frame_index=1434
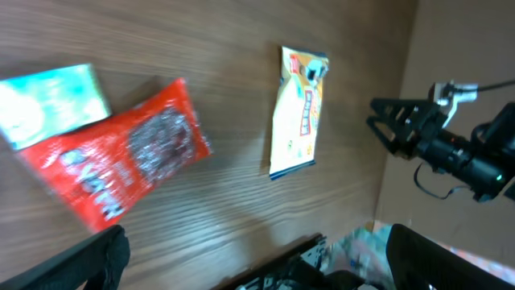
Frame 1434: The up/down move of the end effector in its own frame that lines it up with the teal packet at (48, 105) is 0.7 cm up.
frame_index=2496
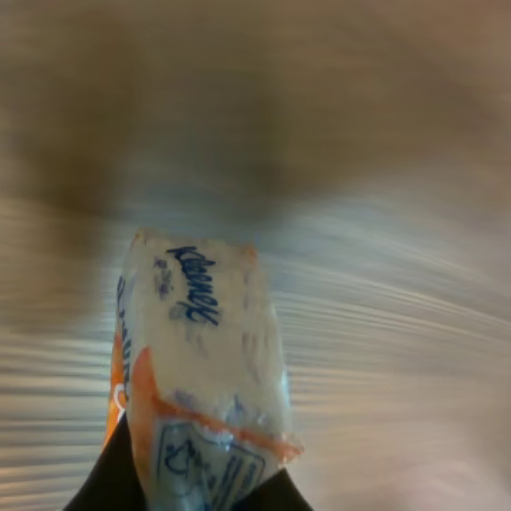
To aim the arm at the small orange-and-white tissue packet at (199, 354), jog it 0.2 cm to the right and 2.8 cm up.
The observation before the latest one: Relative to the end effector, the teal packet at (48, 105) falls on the left.
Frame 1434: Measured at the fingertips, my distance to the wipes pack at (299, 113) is 38.3 cm.
